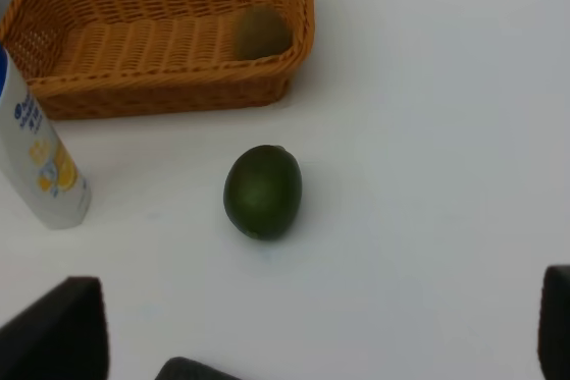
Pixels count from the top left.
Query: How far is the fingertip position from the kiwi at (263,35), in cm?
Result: The kiwi at (263,35) is 42.9 centimetres away.
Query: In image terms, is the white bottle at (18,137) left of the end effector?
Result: Yes
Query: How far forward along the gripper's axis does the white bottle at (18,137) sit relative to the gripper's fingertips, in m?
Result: Approx. 0.281 metres.
